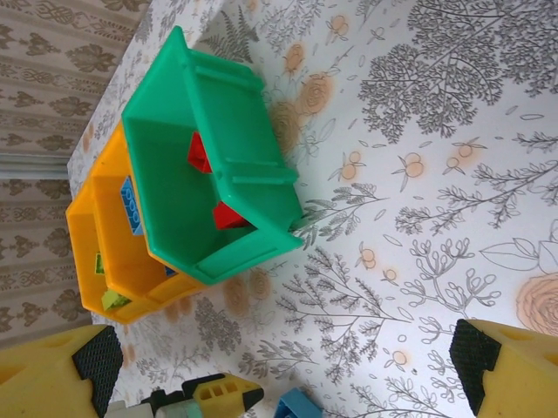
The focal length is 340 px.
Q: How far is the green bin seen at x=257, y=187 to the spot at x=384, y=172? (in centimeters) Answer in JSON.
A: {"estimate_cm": 8.6}
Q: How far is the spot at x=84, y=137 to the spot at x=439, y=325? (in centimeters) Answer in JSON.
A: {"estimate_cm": 70.3}
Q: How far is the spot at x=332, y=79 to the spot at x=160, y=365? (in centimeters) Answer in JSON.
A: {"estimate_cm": 43.9}
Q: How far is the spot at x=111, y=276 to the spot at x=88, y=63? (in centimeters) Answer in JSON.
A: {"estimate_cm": 38.6}
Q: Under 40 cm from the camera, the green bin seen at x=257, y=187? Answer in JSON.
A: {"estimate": true}
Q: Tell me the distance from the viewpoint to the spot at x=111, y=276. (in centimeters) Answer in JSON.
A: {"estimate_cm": 37.0}
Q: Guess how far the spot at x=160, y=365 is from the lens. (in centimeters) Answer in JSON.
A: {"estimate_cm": 47.4}
